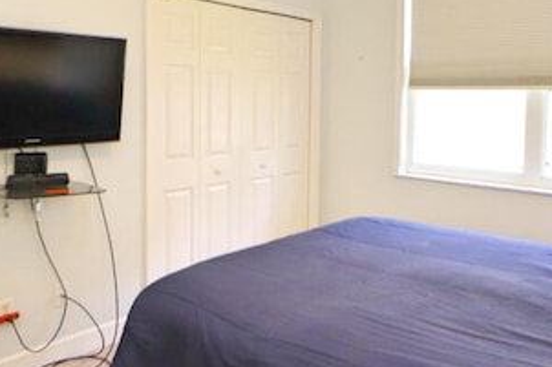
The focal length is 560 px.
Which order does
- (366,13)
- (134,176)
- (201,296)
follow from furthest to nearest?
(366,13) → (134,176) → (201,296)

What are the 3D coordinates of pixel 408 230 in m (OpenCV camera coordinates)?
(0.68, 0.24, 2.85)

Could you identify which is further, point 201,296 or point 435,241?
point 435,241

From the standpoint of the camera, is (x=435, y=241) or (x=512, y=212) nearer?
(x=435, y=241)

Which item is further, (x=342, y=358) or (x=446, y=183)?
(x=446, y=183)

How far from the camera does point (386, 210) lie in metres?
4.16

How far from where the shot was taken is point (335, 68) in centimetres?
433

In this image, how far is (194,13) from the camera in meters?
3.47

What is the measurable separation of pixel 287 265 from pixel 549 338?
97 centimetres

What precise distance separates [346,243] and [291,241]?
0.25m

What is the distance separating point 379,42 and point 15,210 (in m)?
2.63

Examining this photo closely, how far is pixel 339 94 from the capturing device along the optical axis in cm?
435

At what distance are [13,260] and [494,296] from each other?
2248 millimetres

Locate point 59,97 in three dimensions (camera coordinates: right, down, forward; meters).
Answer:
(-1.05, -0.43, 2.81)

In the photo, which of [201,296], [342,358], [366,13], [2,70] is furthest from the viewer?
[366,13]

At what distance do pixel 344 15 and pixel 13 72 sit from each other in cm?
247

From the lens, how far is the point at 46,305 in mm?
3044

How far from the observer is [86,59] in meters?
2.89

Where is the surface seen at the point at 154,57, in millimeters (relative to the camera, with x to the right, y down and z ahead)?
(-695, -736, 3273)

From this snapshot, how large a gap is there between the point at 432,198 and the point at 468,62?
96 centimetres

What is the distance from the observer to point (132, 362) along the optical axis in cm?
195

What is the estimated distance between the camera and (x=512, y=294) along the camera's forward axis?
1.93 meters

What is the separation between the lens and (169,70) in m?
3.37
